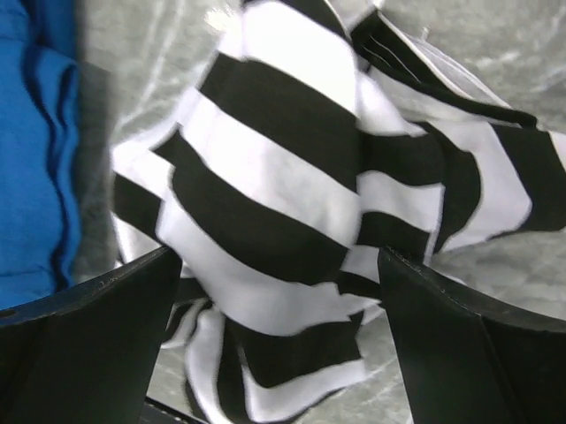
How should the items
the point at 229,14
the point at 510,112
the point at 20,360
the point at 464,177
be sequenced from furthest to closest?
the point at 229,14 > the point at 510,112 > the point at 464,177 > the point at 20,360

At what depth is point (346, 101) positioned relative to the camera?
0.365 ft

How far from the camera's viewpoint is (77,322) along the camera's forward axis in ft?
0.260

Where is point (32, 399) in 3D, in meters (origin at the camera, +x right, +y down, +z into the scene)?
(-0.051, 0.038, 0.068)

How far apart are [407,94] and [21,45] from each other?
20.7cm

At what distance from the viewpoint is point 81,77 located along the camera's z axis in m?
0.223

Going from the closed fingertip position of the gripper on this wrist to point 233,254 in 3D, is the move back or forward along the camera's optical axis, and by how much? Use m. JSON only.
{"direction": "back", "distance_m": 0.031}

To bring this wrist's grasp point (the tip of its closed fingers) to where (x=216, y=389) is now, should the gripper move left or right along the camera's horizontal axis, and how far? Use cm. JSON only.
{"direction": "left", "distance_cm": 2.6}

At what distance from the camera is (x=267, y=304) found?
0.122 meters

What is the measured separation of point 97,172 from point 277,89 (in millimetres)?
183

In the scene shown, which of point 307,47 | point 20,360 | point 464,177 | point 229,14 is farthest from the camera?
point 229,14

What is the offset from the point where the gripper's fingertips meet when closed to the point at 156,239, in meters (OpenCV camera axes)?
(-0.060, -0.004, 0.021)

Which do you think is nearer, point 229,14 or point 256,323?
point 256,323

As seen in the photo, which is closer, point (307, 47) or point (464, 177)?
point (307, 47)

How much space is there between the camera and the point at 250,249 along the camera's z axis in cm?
11.6

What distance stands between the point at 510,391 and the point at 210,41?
0.206 metres

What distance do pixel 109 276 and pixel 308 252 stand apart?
0.206 ft

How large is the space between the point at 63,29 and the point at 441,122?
21.8cm

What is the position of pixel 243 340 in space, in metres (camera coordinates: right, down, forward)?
(-0.016, 0.046, 0.123)

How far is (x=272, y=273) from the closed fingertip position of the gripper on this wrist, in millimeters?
30

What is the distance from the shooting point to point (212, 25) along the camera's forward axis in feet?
0.638

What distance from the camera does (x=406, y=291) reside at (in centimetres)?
11.4

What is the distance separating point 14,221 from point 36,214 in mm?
19

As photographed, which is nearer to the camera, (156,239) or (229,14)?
(156,239)

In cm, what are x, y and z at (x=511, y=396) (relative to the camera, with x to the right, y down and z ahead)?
(4.0, 3.4, 6.3)

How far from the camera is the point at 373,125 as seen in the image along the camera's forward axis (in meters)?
0.120

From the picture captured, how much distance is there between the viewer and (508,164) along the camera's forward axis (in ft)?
0.459
